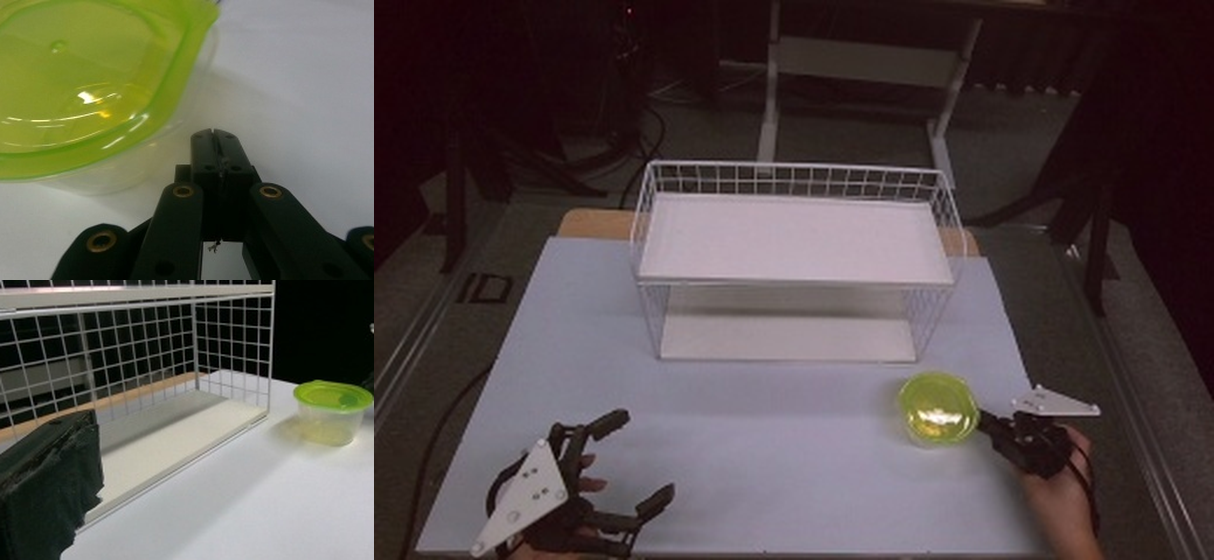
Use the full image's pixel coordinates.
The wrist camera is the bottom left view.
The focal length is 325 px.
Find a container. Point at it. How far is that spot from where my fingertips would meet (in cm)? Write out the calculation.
Where the fingertips would meet: pixel (254, 434), depth ~ 11.4 cm
Container: pixel (332, 411), depth ~ 39.5 cm
Forward = object depth - fingertip depth = 39.5 - 11.4 = 28.1 cm
Right of the fingertips ~ 12.0 cm
Down from the fingertips ~ -0.9 cm
Distance = sqrt(forward**2 + right**2 + down**2) = sqrt(28.1**2 + 12.0**2 + (-0.9)**2) = 30.6 cm
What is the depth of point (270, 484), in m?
0.357
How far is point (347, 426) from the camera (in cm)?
41.1
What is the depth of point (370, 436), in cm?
46.0
